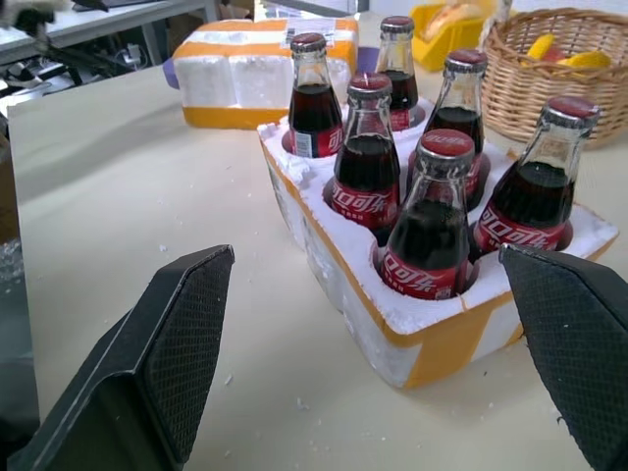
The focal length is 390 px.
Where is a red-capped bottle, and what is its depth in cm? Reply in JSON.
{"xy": [315, 118], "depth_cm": 32.8}
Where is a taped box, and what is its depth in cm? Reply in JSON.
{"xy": [415, 340], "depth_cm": 22.1}
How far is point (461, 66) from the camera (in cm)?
26.0
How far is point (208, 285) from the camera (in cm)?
8.2
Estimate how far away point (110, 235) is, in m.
0.42
